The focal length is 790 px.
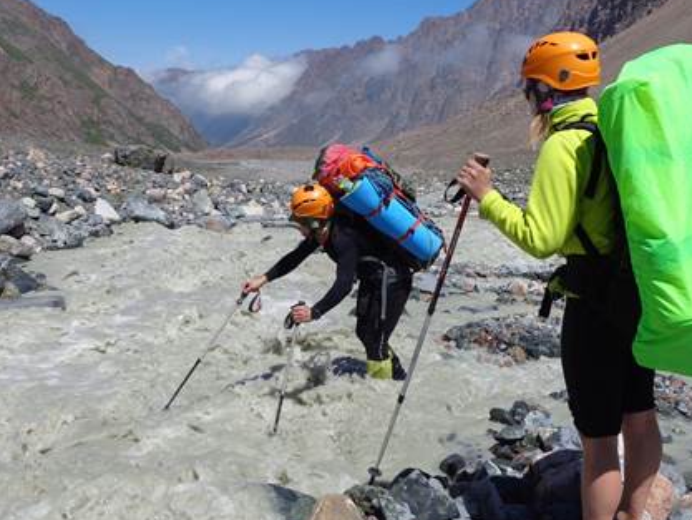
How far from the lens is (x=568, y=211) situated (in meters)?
3.55

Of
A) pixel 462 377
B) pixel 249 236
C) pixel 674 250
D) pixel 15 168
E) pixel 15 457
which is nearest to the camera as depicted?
pixel 674 250

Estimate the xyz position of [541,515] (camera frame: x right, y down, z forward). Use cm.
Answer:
(124, 161, 486)

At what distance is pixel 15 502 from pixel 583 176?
15.1 feet

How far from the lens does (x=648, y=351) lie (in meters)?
3.31

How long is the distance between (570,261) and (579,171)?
51 cm

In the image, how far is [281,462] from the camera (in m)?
6.27

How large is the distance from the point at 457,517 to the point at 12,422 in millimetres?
4593

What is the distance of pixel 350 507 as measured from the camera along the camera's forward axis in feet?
14.9

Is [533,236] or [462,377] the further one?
[462,377]

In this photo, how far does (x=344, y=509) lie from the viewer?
4.48 m

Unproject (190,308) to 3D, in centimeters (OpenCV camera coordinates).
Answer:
(-219, 68, 1117)

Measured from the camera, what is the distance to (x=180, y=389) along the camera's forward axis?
7.73 meters

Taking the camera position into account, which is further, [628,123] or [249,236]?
[249,236]

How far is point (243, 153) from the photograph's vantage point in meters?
76.2

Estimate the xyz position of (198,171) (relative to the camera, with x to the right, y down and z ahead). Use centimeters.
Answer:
(-613, -365, 3325)

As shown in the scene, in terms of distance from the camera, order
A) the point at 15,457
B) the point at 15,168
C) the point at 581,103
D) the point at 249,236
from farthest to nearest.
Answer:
the point at 15,168, the point at 249,236, the point at 15,457, the point at 581,103

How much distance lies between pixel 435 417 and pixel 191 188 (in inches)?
695

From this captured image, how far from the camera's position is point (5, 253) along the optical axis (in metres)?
13.4

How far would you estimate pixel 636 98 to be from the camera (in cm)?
330

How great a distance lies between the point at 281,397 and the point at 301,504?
205cm

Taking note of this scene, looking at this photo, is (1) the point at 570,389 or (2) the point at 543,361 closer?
(1) the point at 570,389

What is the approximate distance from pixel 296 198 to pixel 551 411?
320 cm
